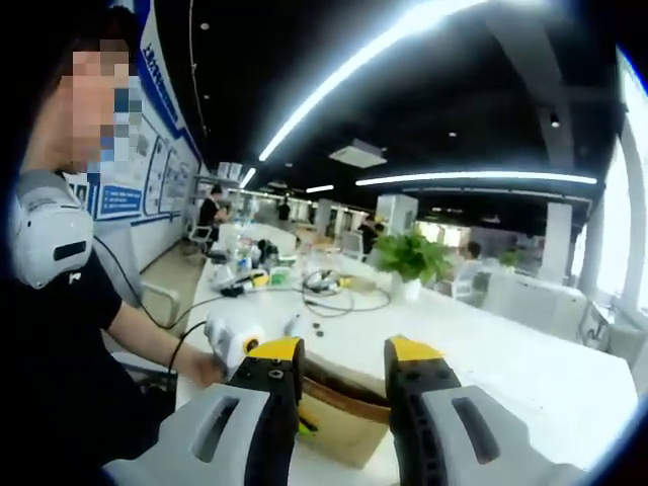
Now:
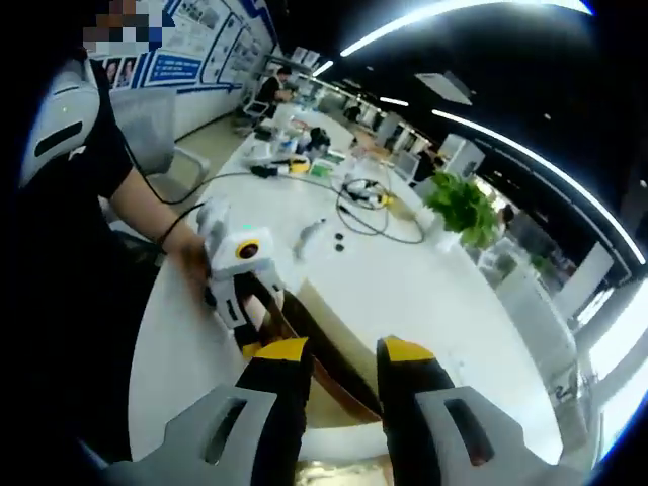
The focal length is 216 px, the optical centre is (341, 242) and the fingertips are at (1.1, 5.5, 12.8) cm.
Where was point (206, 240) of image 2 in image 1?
[216, 348]
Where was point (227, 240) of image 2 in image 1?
[235, 340]
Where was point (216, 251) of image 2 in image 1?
[228, 352]
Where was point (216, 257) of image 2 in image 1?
[229, 356]
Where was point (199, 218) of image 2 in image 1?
[207, 330]
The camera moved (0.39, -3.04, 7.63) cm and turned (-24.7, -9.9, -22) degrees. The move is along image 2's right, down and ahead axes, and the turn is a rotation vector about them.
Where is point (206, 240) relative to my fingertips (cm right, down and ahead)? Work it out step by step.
Match in image 1: (216, 348)
Lens distortion: too large to triangulate
Estimated depth ~ 19.7 cm
Right of the camera ~ -14.4 cm
Down from the camera ~ -0.2 cm
From the fingertips = (right, down, depth) - fingertips = (-14.4, -0.2, 19.7) - (1.1, 5.5, 12.8) = (-15.5, -5.7, 6.9) cm
If I closed now, would that point be between the fingertips? no
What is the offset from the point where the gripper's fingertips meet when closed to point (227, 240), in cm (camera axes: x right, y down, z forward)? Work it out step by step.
Match in image 1: (235, 340)
Lens distortion: too large to triangulate
Estimated depth ~ 18.3 cm
Right of the camera ~ -10.8 cm
Down from the camera ~ -0.2 cm
From the fingertips = (right, down, depth) - fingertips = (-10.8, -0.2, 18.3) - (1.1, 5.5, 12.8) = (-11.9, -5.7, 5.5) cm
If I closed now, would that point be between the fingertips? no
